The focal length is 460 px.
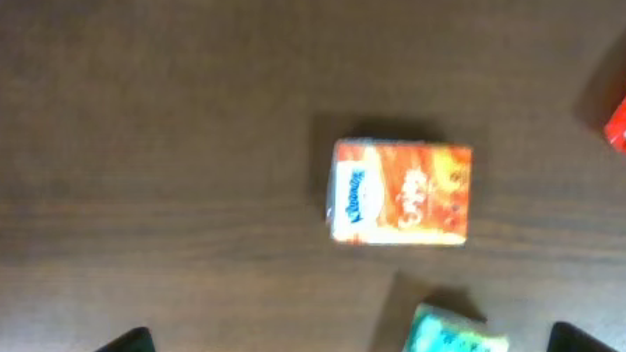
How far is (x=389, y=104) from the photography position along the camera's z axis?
267 millimetres

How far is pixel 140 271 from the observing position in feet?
0.88

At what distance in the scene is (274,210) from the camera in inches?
10.57

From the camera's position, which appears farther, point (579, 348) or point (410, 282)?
point (410, 282)

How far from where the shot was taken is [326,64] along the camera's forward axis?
266 mm

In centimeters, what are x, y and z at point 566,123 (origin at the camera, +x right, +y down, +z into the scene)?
(15.7, -3.3, 26.9)

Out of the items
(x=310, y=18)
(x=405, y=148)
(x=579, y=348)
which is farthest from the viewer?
(x=310, y=18)

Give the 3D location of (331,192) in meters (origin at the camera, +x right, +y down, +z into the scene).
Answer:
(0.011, 0.009, 0.250)

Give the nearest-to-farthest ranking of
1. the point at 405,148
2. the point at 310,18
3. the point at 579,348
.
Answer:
the point at 579,348
the point at 405,148
the point at 310,18

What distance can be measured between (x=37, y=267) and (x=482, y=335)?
25.5 centimetres

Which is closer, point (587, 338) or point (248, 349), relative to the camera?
point (587, 338)

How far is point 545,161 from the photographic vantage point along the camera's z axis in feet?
0.88

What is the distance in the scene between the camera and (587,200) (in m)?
0.27

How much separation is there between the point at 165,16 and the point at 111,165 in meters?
0.09

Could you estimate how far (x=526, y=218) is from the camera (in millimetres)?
271

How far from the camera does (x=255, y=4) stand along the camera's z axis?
0.865 feet

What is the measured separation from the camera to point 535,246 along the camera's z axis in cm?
27.2

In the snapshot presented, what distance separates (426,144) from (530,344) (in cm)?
14.9

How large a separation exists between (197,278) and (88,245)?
6.3 centimetres

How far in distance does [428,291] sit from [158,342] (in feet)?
0.53

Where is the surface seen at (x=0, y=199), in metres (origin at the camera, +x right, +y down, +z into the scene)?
(-0.172, 0.013, 0.266)

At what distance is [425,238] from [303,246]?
0.236 ft

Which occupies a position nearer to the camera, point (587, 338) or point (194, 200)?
point (587, 338)
